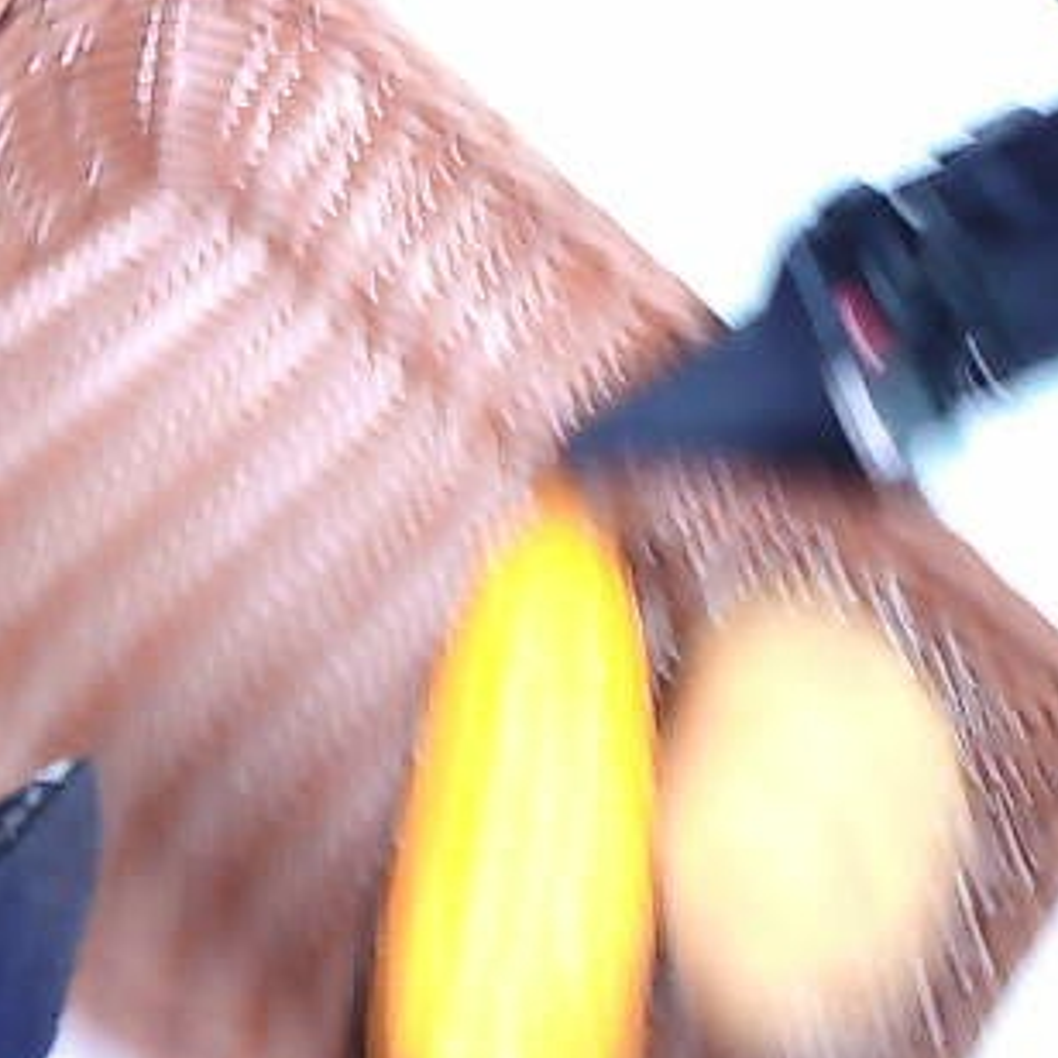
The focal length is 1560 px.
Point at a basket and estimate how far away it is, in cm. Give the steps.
Position in the image: (53, 427)
Endpoints: (108, 847), (631, 246)
Span in pixels = sqrt((631 - 108)^2 + (847 - 246)^2) = 797 px
Real span: about 17.8 cm
Distance = focal length * real span / span in pixels = 1560 * 17.8 / 797 = 34.8 cm
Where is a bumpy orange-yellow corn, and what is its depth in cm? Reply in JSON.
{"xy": [513, 853], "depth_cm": 29.0}
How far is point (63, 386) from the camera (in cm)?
38.2
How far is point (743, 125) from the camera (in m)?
0.589
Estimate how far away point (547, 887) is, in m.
0.288
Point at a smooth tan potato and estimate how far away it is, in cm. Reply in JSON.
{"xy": [812, 819], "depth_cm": 31.4}
